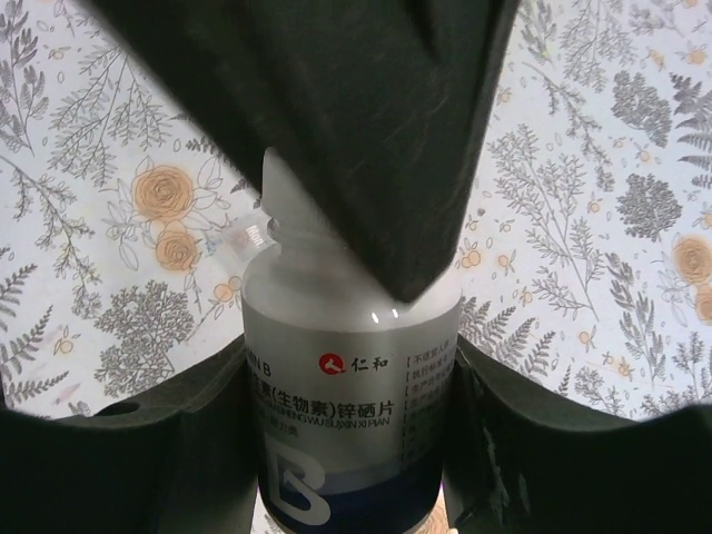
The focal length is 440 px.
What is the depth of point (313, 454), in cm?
9.0
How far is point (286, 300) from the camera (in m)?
0.08
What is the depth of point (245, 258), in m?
0.30
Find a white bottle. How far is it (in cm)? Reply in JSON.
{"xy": [352, 364], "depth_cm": 8.2}
